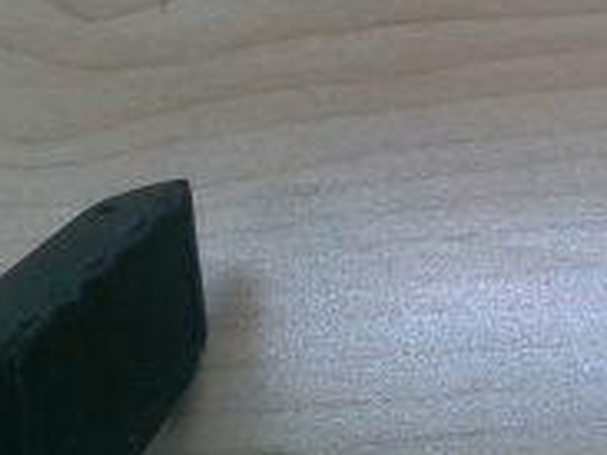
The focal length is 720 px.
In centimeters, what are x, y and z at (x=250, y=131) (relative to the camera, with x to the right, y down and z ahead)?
(-1.0, -1.9, 14.8)

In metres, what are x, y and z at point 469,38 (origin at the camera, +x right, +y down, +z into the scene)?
(0.035, -0.040, 0.148)

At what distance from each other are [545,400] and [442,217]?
0.122 ft

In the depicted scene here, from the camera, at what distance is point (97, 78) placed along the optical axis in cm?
16.0

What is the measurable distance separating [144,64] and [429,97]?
0.198 feet

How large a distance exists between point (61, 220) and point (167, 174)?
0.02 metres

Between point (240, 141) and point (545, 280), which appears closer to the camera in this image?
point (545, 280)

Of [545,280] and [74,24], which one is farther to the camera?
[74,24]

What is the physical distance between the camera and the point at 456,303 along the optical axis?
0.13 meters

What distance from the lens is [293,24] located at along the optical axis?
0.515 ft

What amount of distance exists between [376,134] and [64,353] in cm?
8.3

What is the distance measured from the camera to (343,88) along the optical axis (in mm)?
148

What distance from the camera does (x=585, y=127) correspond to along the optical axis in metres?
0.13

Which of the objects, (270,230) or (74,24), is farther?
(74,24)

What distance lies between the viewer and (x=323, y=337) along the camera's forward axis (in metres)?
0.13

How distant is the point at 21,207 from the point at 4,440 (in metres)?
0.09

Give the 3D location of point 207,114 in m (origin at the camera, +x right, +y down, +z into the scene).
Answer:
(-0.019, -0.023, 0.151)

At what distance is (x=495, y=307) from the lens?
0.407 feet

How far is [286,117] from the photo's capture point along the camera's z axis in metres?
0.15

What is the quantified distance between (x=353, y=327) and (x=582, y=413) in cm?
4.1

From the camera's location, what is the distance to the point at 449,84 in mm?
144
